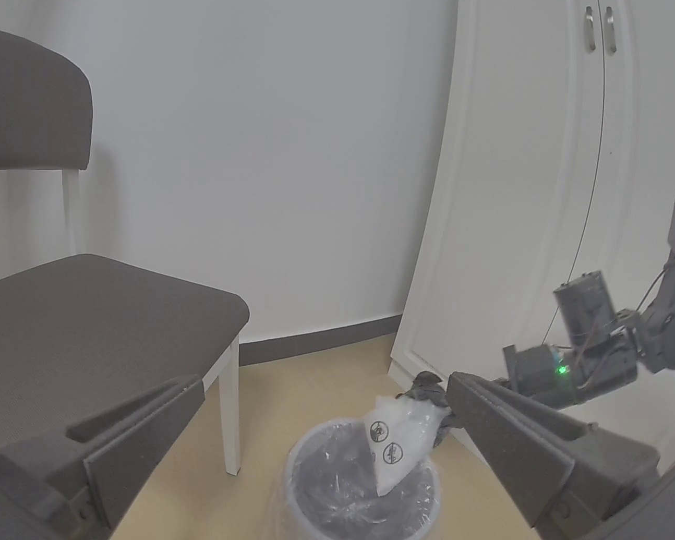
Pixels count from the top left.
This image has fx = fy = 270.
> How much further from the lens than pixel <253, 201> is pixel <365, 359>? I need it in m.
0.337
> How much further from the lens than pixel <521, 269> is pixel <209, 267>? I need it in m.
0.137
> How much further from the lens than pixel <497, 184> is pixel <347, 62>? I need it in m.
0.083
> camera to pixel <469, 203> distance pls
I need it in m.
0.609
